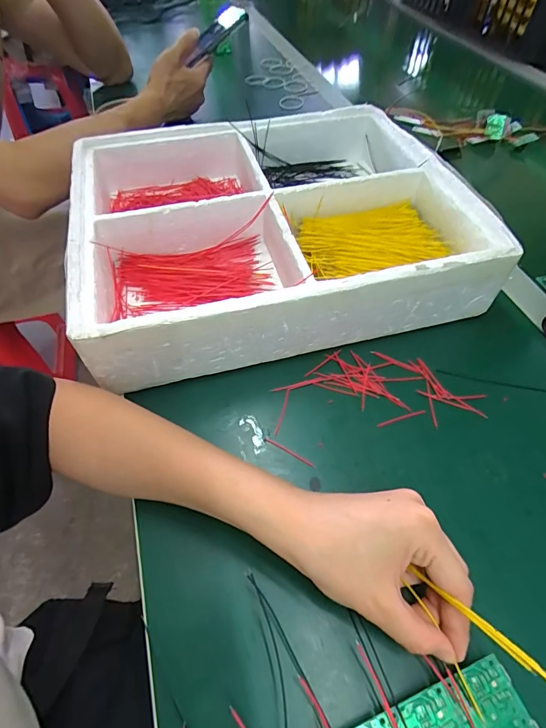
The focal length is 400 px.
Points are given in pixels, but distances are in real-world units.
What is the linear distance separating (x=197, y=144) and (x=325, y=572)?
48.6cm

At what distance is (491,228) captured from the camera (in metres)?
0.365

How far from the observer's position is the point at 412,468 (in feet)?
1.000

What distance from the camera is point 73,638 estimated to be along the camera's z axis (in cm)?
33.6

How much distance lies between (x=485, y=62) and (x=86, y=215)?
1.039 meters

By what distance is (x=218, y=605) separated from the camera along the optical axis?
252 mm

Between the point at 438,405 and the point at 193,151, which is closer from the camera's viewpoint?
the point at 438,405

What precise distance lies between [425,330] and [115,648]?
39.6 cm

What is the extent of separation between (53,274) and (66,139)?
25.7 cm

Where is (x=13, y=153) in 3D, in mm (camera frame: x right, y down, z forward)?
(-331, -268, 513)

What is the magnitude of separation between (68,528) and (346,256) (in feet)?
3.258

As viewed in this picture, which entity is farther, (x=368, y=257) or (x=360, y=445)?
(x=368, y=257)

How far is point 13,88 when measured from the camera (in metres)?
1.923

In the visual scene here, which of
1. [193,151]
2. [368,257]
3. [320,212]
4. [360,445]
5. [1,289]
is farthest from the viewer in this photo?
[1,289]

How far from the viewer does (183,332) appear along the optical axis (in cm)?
30.5

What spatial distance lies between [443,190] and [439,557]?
35.2cm

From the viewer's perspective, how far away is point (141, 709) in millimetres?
315

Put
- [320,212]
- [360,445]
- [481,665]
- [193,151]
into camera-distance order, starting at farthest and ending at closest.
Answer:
[193,151]
[320,212]
[360,445]
[481,665]

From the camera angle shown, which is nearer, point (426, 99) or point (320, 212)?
point (320, 212)

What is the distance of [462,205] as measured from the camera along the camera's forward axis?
391 millimetres

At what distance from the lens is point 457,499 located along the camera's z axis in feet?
0.960

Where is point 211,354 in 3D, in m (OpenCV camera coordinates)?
(-0.051, -0.008, 0.334)

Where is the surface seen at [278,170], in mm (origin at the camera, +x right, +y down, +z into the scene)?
(7, -254, 527)
